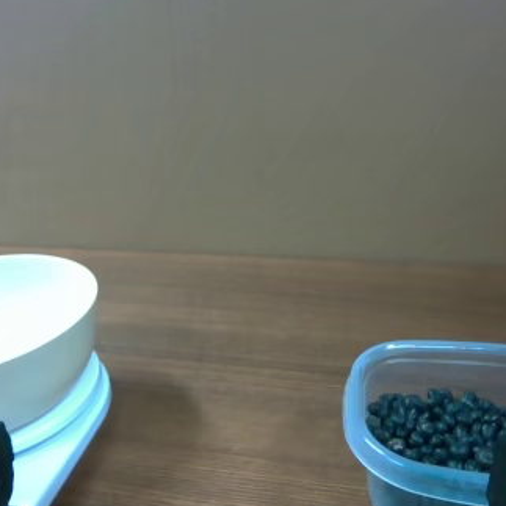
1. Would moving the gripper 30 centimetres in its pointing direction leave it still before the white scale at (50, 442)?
No
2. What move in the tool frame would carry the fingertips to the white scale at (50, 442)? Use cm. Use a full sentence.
Move the gripper 14 centimetres left, 16 centimetres down and 18 centimetres forward.
